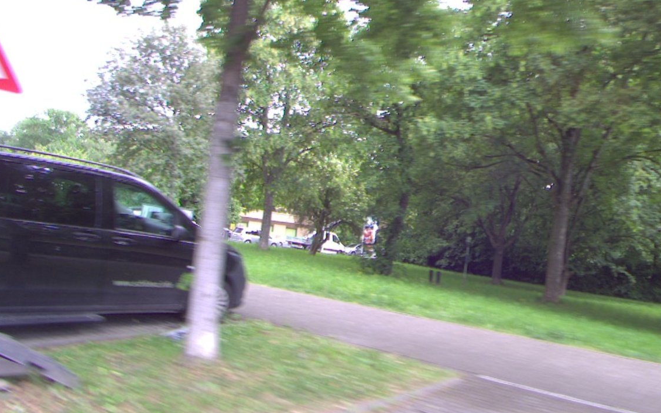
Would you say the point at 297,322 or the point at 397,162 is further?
the point at 397,162

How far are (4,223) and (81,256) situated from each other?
0.79 metres

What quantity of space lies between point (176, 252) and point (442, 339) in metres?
3.78

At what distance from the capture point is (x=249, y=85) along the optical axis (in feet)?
18.9

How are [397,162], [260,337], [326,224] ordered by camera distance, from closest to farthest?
[260,337]
[397,162]
[326,224]

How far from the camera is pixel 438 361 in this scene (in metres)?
6.64

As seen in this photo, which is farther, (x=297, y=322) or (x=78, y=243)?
(x=297, y=322)

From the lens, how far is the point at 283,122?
32536mm

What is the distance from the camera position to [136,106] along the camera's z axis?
21.6 meters

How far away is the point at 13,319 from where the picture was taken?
636 centimetres

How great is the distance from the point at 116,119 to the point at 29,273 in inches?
678

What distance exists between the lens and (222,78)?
552 cm

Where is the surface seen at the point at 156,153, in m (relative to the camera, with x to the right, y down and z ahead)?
(-5.87, -1.69, 21.15)

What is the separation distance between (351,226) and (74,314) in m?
34.0

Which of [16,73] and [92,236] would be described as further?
[92,236]

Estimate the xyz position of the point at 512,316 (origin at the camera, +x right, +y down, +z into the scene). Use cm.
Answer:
(341, 196, 1034)

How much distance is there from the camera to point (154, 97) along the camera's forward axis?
71.7 ft

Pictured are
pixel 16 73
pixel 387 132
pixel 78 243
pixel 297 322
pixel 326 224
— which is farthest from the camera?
pixel 326 224

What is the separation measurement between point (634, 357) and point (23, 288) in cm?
791

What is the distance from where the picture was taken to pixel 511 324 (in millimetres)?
9650

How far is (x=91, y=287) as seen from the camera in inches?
269

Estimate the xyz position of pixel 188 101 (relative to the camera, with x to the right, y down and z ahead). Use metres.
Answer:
(-4.94, -3.57, 22.00)

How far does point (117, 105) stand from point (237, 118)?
54.4 ft
